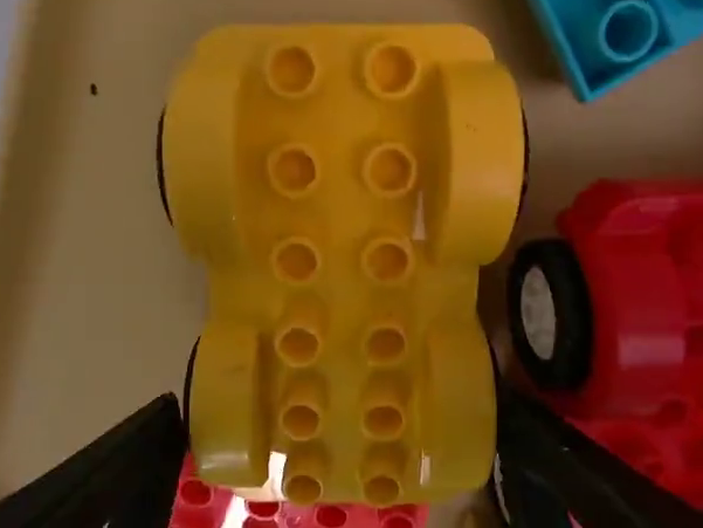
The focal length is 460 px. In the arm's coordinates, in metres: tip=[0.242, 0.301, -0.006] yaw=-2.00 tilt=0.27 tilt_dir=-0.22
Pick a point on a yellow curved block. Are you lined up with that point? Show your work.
Yellow curved block: pixel (343, 162)
Going straight down, the gripper lands at: (341, 417)
Error right in the picture ≈ 0.001 m
Error up in the picture ≈ 0.051 m
Picture right, in the arm's axes = (cos(yaw), sin(yaw)) = (cos(-2.00), sin(-2.00)) = (-0.416, -0.909)
Picture up, in the arm's axes = (-sin(yaw), cos(yaw)) = (0.909, -0.416)
Move = error right × picture right + error up × picture up = 0.001 × (-0.416, -0.909) + 0.051 × (0.909, -0.416) = (0.046, -0.022) m
Goal = tip + move = (0.242, 0.301) + (0.046, -0.022) = (0.288, 0.279) m
Length of the move = √(0.046² + (-0.022)²) = 0.051 m
Lined up (within 0.02 m)? 0.051 ≥ 0.02, so no
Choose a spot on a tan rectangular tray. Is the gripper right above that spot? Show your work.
Tan rectangular tray: pixel (88, 304)
Going straight down, the gripper lands at: (341, 417)
Error right in the picture ≈ -0.063 m
Error up in the picture ≈ 0.017 m
Picture right, in the arm's axes = (cos(yaw), sin(yaw)) = (cos(-2.00), sin(-2.00)) = (-0.416, -0.909)
Picture up, in the arm's axes = (-sin(yaw), cos(yaw)) = (0.909, -0.416)
Move = error right × picture right + error up × picture up = -0.063 × (-0.416, -0.909) + 0.017 × (0.909, -0.416) = (0.042, 0.050) m
Goal = tip + move = (0.242, 0.301) + (0.042, 0.050) = (0.284, 0.351) m
Length of the move = √(0.042² + 0.050²) = 0.065 m
Lined up (within 0.02 m)? 0.065 ≥ 0.02, so no
